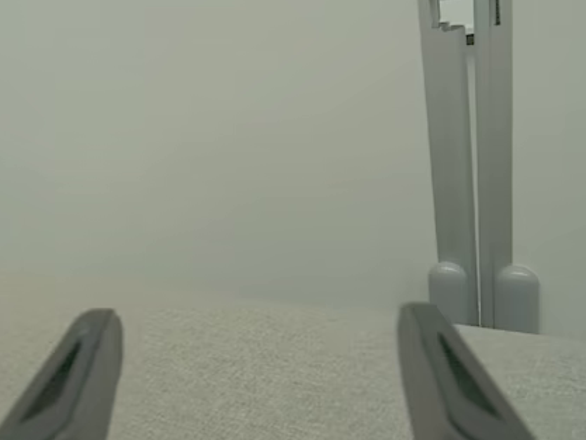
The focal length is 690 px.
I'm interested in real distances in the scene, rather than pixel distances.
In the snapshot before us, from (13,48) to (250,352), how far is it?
24.73 inches

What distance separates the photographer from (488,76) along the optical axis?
2.049ft

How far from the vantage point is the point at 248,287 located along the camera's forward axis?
0.837 metres

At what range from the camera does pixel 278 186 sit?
29.94 inches

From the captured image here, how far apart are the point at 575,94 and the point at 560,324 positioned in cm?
22.3

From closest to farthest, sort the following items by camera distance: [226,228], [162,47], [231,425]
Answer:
[231,425]
[162,47]
[226,228]

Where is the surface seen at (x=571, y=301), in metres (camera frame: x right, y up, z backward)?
(0.262, -0.079, -0.672)

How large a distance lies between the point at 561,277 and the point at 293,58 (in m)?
0.330

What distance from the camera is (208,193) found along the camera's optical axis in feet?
2.645

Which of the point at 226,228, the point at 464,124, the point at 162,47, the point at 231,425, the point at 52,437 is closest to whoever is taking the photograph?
the point at 52,437

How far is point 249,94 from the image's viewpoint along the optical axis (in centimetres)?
73.0

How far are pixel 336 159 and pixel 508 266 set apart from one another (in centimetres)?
19.8

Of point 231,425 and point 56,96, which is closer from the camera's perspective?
point 231,425

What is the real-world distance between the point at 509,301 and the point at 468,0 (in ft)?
0.932

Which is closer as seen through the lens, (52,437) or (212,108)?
(52,437)

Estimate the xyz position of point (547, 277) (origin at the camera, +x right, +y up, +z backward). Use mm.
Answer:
(240, -56, -674)

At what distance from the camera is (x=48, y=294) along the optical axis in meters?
0.503

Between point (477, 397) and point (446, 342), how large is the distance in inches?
0.41

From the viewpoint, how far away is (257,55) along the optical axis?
710 millimetres

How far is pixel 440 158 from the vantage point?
67.4cm

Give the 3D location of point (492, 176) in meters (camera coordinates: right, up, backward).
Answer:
(0.183, 0.038, -0.659)

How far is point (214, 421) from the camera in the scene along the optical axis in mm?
323
